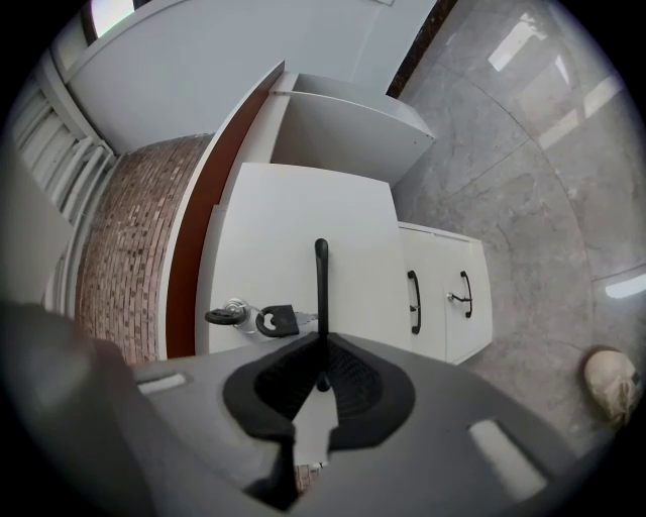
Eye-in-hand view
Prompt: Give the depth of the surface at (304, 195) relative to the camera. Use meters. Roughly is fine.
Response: 0.15

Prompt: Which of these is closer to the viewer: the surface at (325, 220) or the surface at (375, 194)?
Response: surface at (325, 220)

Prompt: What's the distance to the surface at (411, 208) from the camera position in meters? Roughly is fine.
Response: 0.75

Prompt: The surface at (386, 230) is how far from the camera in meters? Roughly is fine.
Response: 0.16

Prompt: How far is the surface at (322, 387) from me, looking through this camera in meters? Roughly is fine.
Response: 0.10

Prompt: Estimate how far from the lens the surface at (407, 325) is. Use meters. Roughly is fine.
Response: 0.13

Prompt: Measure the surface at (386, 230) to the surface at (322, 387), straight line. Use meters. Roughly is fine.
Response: 0.16

